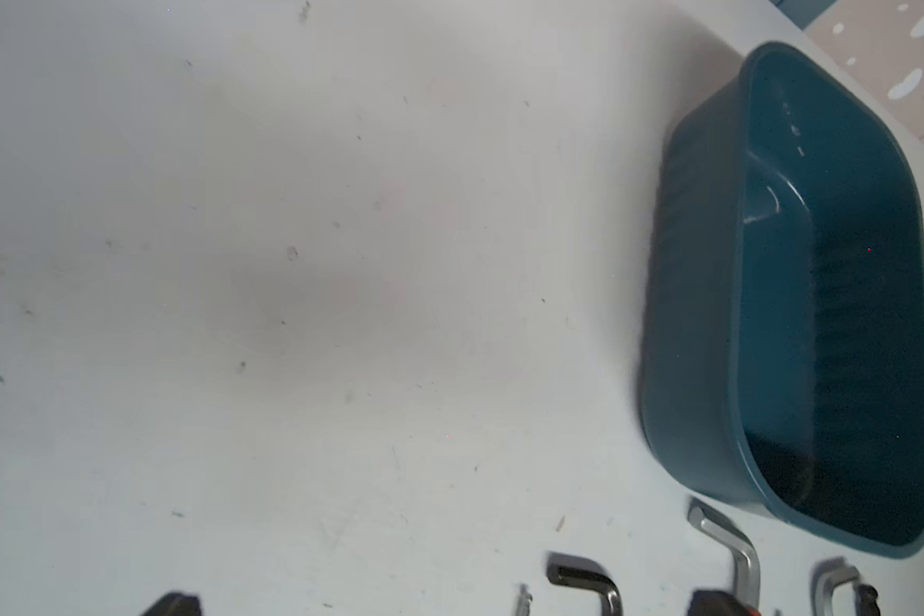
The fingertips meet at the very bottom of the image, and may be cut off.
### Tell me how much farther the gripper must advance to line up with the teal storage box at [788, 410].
21.1 centimetres.

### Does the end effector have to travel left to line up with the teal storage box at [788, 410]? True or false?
False.

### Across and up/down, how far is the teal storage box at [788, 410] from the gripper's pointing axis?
Right 21.7 centimetres and down 11.5 centimetres.

